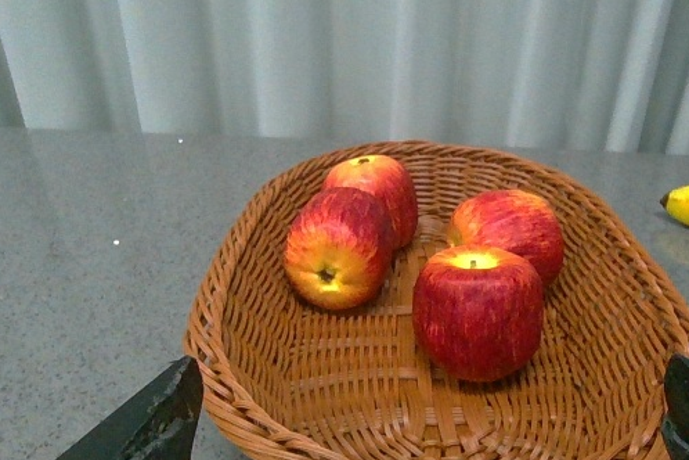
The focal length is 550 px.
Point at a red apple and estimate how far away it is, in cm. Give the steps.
Location: (515, 220)
Endpoints: (461, 205), (563, 250)
Apparent span = sqrt((563 - 461)**2 + (250 - 205)**2) = 111 px
Physical span ~ 6.7 cm
Depth = focal length * physical span / apparent span = 550 * 6.7 / 111 = 33.2 cm
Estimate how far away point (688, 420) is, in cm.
9.0
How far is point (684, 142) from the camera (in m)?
0.656
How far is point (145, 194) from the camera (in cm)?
52.4
